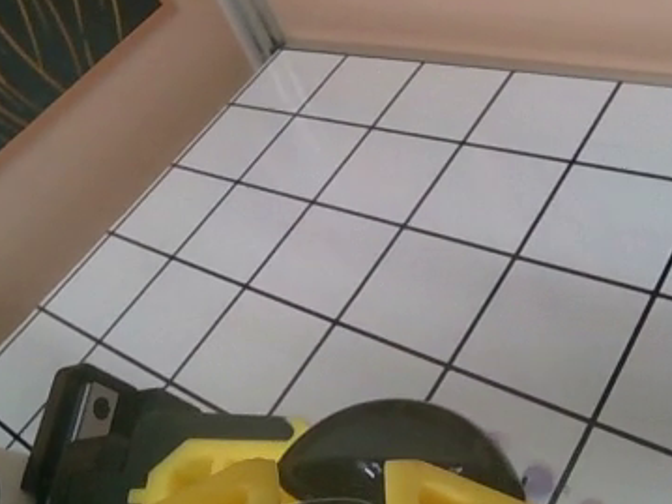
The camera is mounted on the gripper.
Input: I want to know how far the surface at (294, 407) is from the camera.
Output: 20.7 in
Input: What's the camera's distance to the surface at (266, 30)?
Output: 35.4 in
Input: quick q: the surface at (88, 90) under 16 in from the cam? Reply YES or NO.
Output: NO
Input: Estimate the distance between the camera and the surface at (616, 60).
Output: 25.5 in
Input: Tell which is farther away: the surface at (234, 323) or the surface at (551, 315).
Output: The surface at (234, 323)
Input: What's the distance between the surface at (88, 90) and the surface at (294, 407)?
Output: 17.2 in
